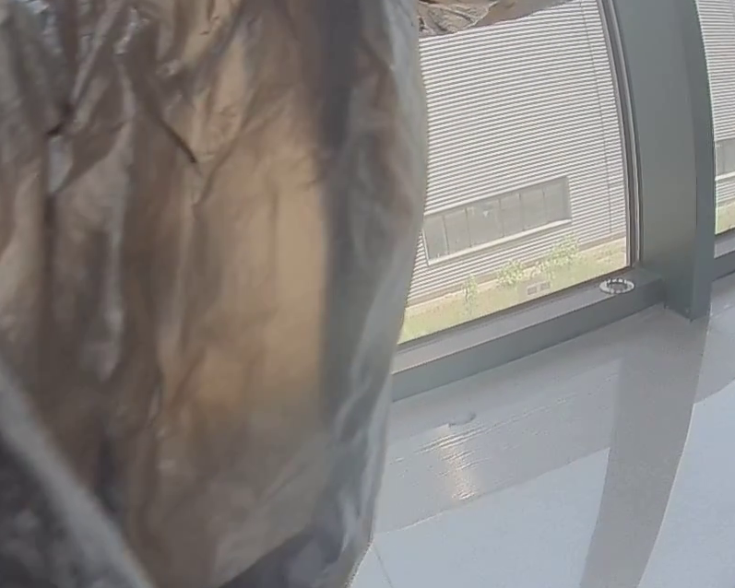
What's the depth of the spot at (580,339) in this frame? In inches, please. 38.3 in
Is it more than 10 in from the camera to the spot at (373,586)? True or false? true
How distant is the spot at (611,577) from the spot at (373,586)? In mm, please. 284 mm
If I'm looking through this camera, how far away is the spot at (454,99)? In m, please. 0.855 m
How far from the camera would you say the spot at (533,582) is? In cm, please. 50.9 cm
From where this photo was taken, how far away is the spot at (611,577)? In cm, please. 49.5 cm
